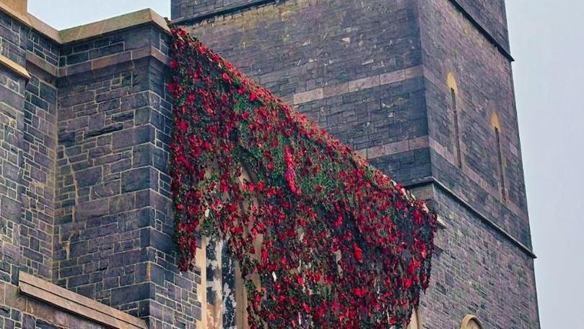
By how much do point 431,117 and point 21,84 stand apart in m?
13.2

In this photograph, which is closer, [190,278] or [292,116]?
[190,278]

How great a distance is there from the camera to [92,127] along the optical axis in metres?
21.1

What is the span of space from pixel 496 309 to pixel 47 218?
44.8 ft

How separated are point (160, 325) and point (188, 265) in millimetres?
1179

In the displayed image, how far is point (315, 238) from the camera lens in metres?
24.6

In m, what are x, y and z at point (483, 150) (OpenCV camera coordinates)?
(4.43, -0.33, 32.72)

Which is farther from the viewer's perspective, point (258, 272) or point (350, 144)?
point (350, 144)

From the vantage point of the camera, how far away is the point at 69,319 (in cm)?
1823

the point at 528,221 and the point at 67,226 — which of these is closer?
the point at 67,226

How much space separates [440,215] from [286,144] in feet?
21.3

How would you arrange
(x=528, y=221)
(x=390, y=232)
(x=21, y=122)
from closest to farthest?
1. (x=21, y=122)
2. (x=390, y=232)
3. (x=528, y=221)

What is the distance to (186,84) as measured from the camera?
70.5 ft

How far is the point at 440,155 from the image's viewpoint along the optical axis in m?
30.3

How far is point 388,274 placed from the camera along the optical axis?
27266 mm

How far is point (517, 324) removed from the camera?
32312mm

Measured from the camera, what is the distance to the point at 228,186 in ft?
71.9

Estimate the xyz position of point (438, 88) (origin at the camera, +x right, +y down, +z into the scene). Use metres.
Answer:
(3.23, -1.67, 31.11)

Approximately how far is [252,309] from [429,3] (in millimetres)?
11875

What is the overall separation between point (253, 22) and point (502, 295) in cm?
843

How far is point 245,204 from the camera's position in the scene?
2269 centimetres

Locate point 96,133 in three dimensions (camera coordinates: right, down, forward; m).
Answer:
(-2.91, -0.46, 21.00)

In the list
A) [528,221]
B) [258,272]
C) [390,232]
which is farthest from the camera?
[528,221]
